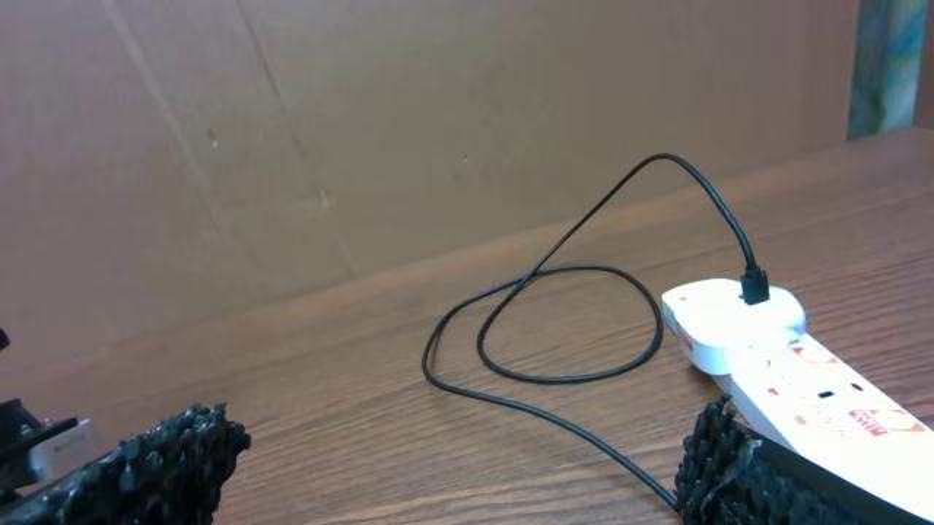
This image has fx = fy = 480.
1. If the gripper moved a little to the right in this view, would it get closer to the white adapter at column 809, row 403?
yes
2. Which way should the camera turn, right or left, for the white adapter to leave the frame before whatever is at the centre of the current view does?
left
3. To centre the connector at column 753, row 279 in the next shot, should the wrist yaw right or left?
right
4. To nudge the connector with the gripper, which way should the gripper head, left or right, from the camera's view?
right
